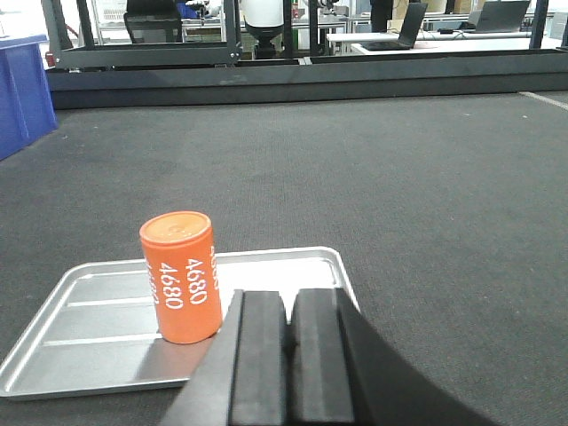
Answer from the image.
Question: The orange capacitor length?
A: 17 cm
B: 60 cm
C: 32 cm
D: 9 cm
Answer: D

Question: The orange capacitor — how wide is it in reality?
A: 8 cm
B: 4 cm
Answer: B

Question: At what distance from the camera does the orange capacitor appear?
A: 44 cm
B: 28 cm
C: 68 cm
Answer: B

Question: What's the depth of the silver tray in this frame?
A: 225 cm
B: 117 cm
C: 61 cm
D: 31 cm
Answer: D

